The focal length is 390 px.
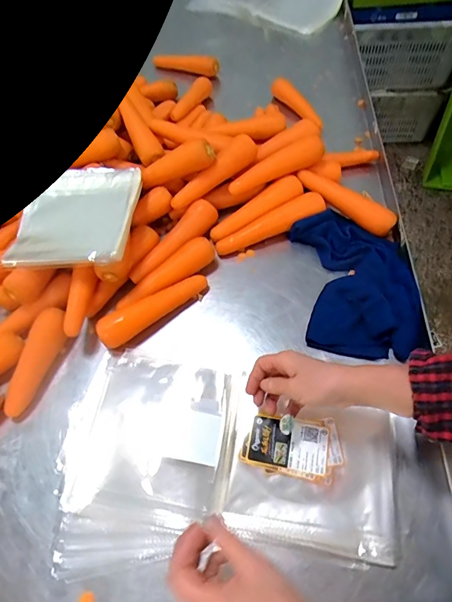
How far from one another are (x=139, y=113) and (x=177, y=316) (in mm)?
439

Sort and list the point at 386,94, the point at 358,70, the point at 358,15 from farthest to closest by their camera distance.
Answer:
the point at 386,94, the point at 358,15, the point at 358,70

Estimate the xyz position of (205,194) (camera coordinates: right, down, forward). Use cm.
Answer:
(-3.7, -19.4, 70.8)

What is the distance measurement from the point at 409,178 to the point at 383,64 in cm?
62.6

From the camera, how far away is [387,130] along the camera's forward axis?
252.9 cm

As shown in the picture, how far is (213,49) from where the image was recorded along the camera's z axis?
3.881 feet

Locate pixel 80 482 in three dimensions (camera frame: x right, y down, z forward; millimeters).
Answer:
(-186, 233, 498)

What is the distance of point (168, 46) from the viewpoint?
1.223 m

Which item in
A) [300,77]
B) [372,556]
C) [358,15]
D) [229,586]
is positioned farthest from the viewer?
[358,15]

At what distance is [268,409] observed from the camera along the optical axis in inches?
19.25

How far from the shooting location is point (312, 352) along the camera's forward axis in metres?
0.577

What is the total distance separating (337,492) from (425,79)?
248.7 centimetres

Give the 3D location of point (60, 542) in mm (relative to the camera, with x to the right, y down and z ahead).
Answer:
(-204, 298, 479)

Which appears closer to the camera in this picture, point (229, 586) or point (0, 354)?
point (229, 586)

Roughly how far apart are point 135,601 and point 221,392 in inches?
10.05

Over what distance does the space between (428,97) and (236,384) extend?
243.4 cm

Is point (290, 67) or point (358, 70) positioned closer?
point (358, 70)

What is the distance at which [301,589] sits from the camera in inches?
17.21

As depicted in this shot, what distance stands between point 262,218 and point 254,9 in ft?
2.889

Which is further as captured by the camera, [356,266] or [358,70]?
[358,70]

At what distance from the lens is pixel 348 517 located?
0.447 metres

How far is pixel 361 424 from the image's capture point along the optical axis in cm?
51.3

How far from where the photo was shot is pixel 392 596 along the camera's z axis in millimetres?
416
